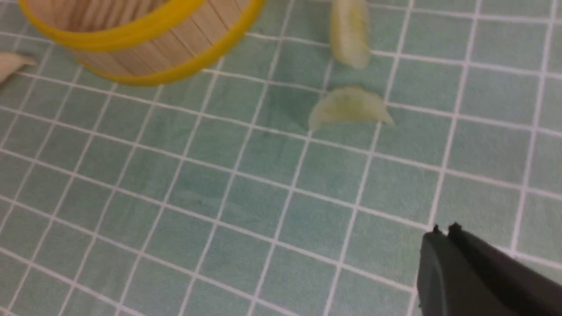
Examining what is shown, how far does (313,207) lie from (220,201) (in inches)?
2.88

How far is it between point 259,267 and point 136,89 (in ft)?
0.656

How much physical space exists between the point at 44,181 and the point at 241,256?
0.203 metres

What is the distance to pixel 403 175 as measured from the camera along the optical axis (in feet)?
0.898

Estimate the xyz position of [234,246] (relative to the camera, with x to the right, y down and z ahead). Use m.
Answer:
(-0.040, 0.059, 0.289)

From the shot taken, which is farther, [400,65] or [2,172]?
[2,172]

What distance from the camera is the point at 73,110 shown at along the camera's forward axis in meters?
0.373

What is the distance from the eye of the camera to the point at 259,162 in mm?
306

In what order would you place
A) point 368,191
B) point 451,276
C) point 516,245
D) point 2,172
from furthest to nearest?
point 2,172 → point 368,191 → point 516,245 → point 451,276

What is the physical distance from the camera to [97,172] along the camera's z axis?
343mm

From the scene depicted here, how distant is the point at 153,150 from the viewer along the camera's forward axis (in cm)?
33.5

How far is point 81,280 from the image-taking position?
312 millimetres

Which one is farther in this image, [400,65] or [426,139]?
[400,65]

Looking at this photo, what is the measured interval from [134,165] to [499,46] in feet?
0.971

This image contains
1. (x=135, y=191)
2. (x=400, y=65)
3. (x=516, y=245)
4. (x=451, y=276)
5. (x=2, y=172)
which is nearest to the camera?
(x=451, y=276)

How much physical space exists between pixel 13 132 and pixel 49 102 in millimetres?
46

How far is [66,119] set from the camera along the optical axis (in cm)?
37.1

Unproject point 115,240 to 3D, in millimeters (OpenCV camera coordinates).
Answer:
(-137, 59, 316)

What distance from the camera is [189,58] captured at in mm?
331

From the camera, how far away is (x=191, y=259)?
0.965ft

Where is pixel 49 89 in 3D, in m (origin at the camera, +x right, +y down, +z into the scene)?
(-0.233, -0.074, 0.390)

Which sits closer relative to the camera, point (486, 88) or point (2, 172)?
point (486, 88)

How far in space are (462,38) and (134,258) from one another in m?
0.296
